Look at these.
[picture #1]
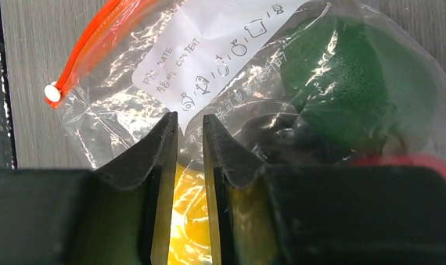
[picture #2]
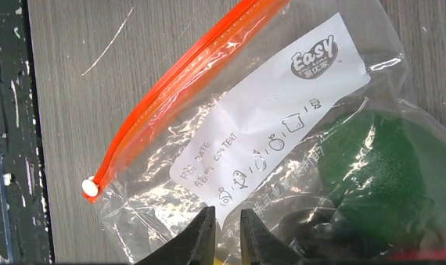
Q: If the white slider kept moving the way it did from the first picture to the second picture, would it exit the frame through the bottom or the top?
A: the bottom
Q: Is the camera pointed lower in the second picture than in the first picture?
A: no
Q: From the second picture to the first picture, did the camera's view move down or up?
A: down
